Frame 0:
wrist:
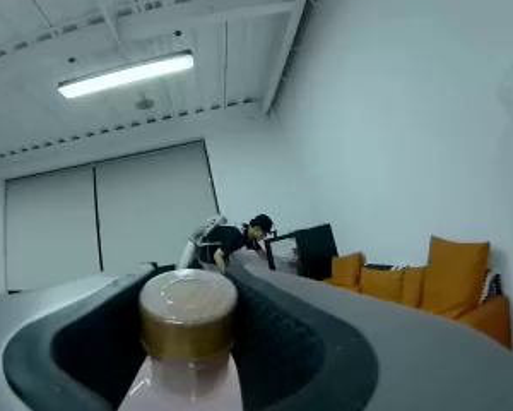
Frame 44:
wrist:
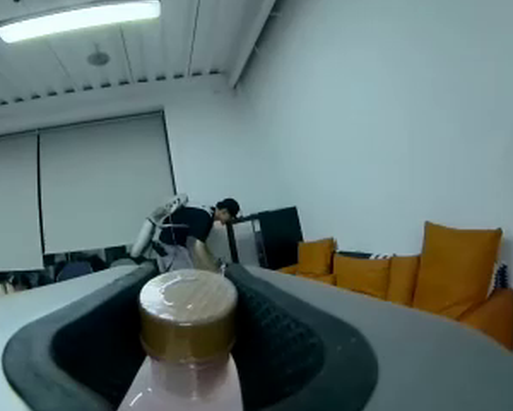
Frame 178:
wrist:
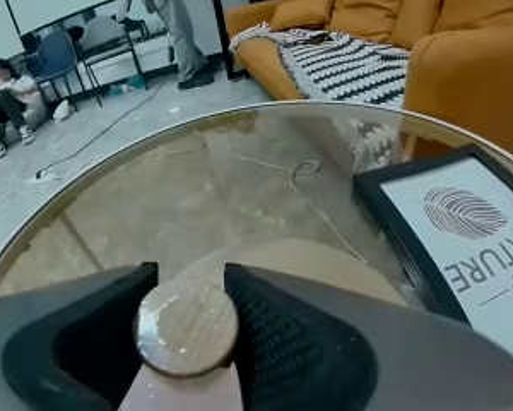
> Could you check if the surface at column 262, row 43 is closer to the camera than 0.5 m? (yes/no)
no
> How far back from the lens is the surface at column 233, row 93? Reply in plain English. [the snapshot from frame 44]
Along the camera's viewing axis, the surface at column 233, row 93 is 3.22 m out.
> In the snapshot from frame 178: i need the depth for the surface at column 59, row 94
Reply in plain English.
The estimated depth of the surface at column 59, row 94 from the camera is 2.09 m.
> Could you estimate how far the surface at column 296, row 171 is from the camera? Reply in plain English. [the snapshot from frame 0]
The distance from the camera to the surface at column 296, row 171 is 3.45 m.
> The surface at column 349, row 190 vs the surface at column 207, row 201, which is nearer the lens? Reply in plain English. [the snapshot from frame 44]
Of the surface at column 349, row 190 and the surface at column 207, row 201, the lower depth value goes to the surface at column 349, row 190.
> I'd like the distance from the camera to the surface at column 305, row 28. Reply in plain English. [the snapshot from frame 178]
The surface at column 305, row 28 appears at a camera distance of 1.11 m.
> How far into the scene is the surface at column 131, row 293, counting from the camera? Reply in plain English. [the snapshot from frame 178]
The z-distance from the camera to the surface at column 131, row 293 is 0.08 m.
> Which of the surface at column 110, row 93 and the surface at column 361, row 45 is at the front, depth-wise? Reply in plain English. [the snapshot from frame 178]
In the depth comparison of the surface at column 110, row 93 and the surface at column 361, row 45, the closer one is the surface at column 361, row 45.
